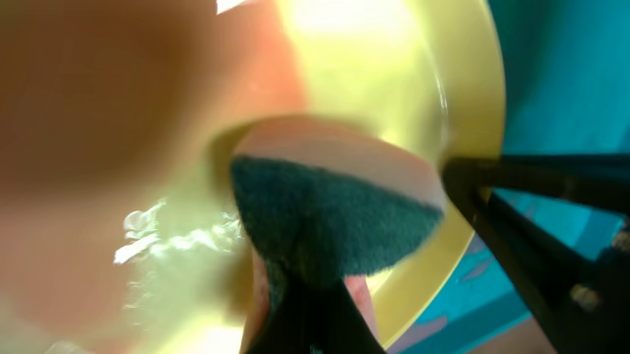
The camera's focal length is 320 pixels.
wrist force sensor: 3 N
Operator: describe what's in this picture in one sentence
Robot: a close-up of a soft dark green and pale pink thing, like a sponge, over a shiny round yellow plate on a blue surface, with black gripper parts in view.
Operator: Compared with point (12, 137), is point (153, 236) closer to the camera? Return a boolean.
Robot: False
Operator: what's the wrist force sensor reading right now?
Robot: 3 N
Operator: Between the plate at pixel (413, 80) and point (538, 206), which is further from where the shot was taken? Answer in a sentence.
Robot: Point (538, 206) lies farther out.
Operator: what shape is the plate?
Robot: round
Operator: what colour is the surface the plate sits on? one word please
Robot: blue
